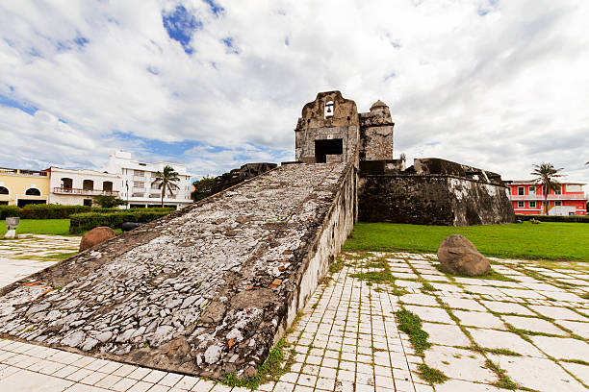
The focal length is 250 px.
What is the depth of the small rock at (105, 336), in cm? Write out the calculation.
Opposite edges: (95, 339), (112, 333)
Actual size ≈ 17.7 cm
Apparent size = √((112 - 95)² + (339 - 333)²) = 18 px
Distance = focal length × actual size / apparent size = 250 × 17.7 / 18 = 245.8 cm
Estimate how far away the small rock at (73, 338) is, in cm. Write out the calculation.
Opposite edges: (65, 345), (83, 331)
Actual size ≈ 22.3 cm
Apparent size = √((83 - 65)² + (345 - 331)²) = 23 px
Distance = focal length × actual size / apparent size = 250 × 22.3 / 23 = 242.4 cm
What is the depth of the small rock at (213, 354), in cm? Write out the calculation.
Opposite edges: (212, 344), (212, 364)
Actual size ≈ 17.0 cm
Apparent size = 364 - 344 = 20 px
Distance = focal length × actual size / apparent size = 250 × 17.0 / 20 = 212.5 cm
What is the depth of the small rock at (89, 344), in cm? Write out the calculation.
Opposite edges: (82, 344), (97, 344)
Actual size ≈ 14.0 cm
Apparent size = 97 - 82 = 15 px
Distance = focal length × actual size / apparent size = 250 × 14.0 / 15 = 233.3 cm
